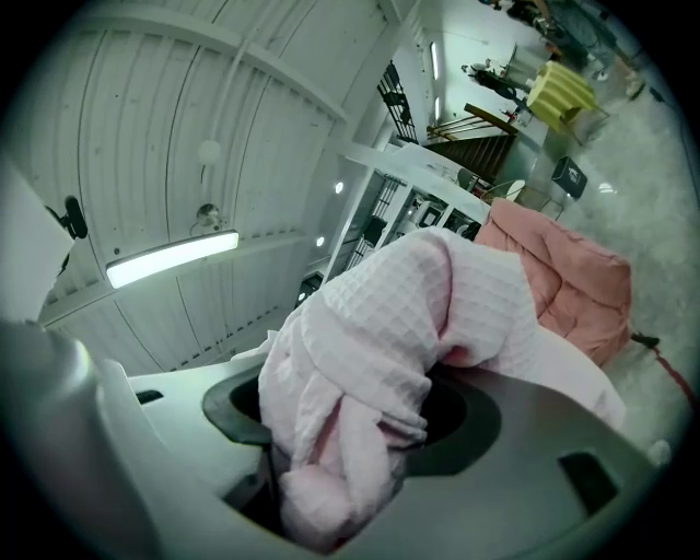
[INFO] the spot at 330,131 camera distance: 1.917 m
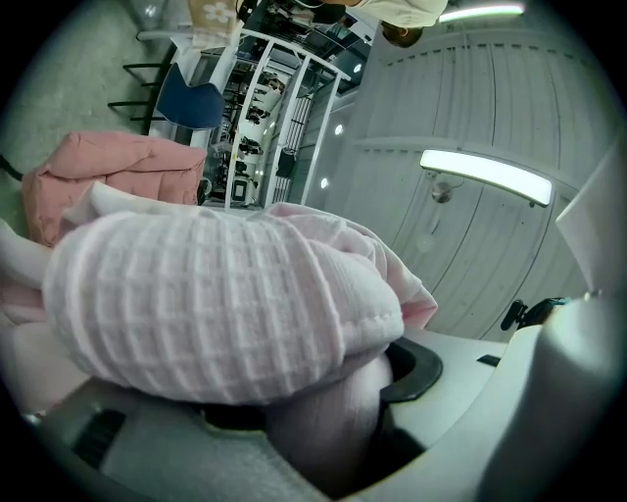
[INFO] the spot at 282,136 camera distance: 1.264 m
